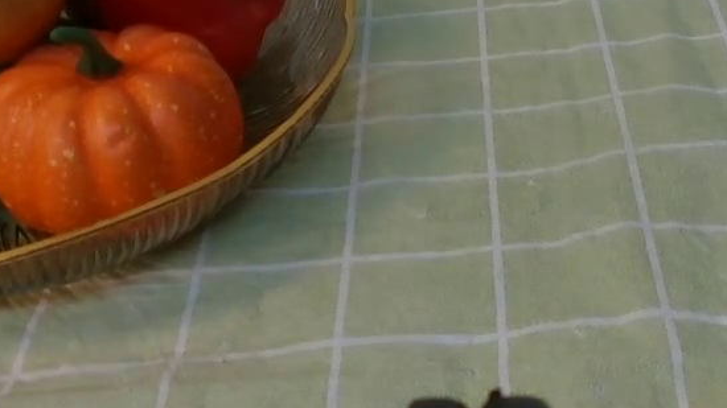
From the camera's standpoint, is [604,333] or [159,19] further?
[159,19]

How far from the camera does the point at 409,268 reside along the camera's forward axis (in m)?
0.376

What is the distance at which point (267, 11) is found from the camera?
454 millimetres

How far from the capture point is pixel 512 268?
1.216 feet

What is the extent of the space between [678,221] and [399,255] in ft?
0.296

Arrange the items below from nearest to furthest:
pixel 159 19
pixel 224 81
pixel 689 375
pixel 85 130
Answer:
1. pixel 689 375
2. pixel 85 130
3. pixel 224 81
4. pixel 159 19

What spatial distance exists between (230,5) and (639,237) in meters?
0.172

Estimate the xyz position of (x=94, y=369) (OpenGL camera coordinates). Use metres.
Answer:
(-0.078, -0.048, -0.357)

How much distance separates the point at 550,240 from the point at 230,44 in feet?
0.473

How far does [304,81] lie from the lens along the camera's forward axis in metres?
0.448

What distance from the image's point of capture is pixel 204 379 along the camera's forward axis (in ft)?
1.140

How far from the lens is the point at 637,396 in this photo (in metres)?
0.324

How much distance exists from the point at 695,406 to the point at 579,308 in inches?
1.90

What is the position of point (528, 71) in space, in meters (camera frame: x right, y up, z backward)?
(0.064, 0.051, -0.461)

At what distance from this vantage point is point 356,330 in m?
0.357

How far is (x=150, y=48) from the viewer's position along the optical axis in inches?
15.40

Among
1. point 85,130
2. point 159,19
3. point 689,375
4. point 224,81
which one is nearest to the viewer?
point 689,375

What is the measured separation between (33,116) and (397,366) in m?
0.133

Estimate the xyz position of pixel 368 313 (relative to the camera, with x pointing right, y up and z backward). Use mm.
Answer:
(1, -33, -362)

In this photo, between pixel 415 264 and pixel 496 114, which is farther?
pixel 496 114

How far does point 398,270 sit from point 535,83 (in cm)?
11.5

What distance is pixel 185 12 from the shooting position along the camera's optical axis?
16.89 inches

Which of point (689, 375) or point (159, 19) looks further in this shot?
point (159, 19)
